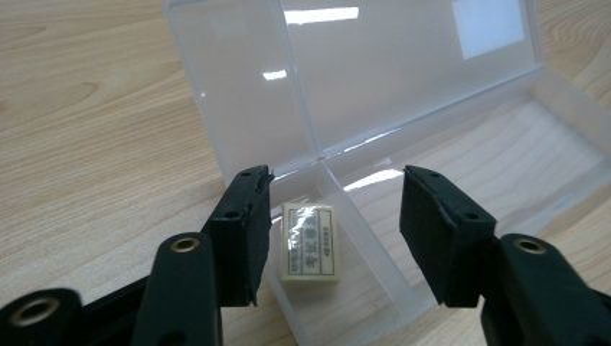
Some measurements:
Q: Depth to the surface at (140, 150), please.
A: 6.1 in.
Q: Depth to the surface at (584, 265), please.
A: 5.8 in.
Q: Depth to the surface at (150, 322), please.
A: 1.9 in.
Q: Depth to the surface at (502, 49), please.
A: 7.2 in.
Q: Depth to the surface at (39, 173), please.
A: 5.6 in.
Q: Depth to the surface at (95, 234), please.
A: 5.1 in.
